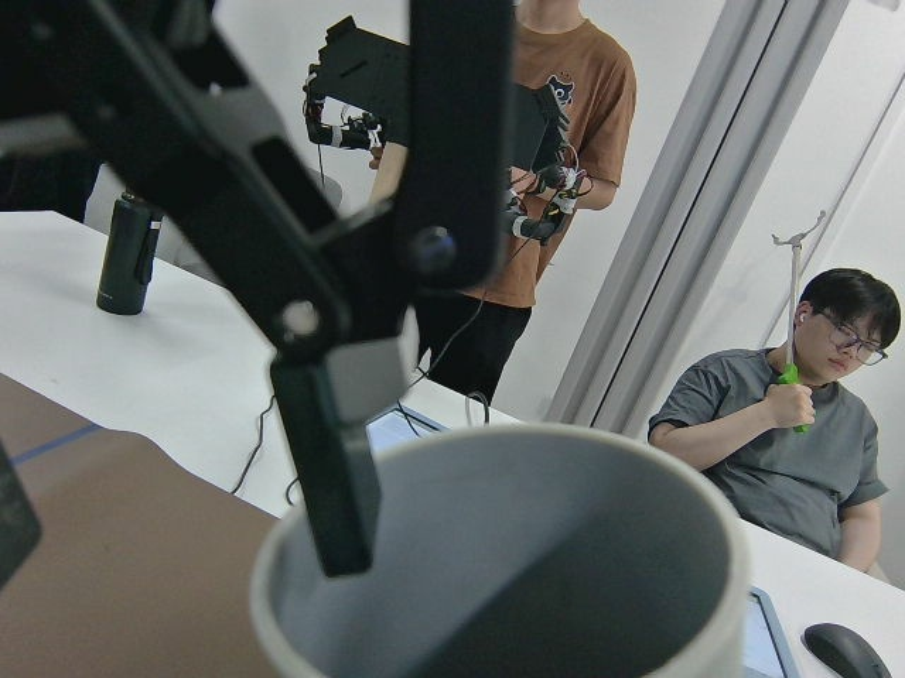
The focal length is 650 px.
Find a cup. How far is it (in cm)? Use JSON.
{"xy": [547, 550], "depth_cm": 15.6}
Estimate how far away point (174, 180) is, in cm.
7.9
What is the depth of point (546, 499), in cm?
15.5
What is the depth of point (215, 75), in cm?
9.1
